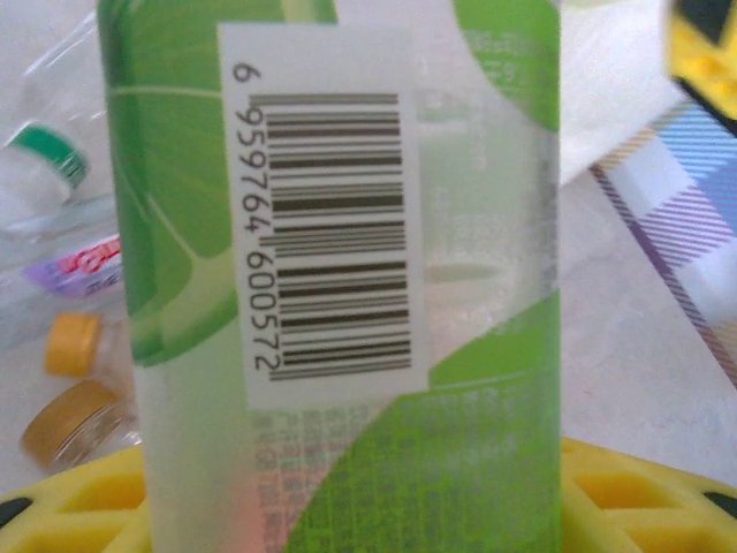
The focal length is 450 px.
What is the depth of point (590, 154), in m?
0.457
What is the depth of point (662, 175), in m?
0.636
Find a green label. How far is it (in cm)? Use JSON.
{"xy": [44, 143], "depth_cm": 23.9}
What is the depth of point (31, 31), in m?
0.330
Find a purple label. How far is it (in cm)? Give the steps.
Pixel: (88, 271)
Opposite edges: (71, 254), (87, 297)
Span in pixels = sqrt((87 - 71)^2 + (297 - 254)^2) = 46 px
True span: about 2.2 cm
Depth = focal length * true span / span in pixels = 450 * 2.2 / 46 = 21.5 cm
